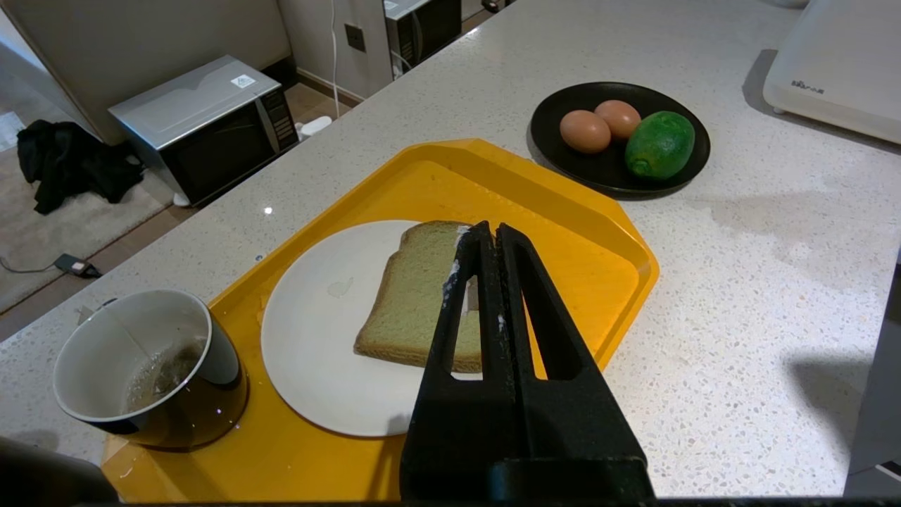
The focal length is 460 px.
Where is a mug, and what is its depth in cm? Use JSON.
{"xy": [151, 382], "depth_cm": 32.3}
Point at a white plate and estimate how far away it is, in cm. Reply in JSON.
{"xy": [352, 391], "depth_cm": 35.3}
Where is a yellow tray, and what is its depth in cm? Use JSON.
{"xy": [458, 180], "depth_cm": 51.3}
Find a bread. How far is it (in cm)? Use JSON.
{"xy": [395, 335], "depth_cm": 36.4}
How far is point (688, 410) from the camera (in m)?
0.35
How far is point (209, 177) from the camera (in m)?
1.63
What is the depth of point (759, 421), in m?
0.34
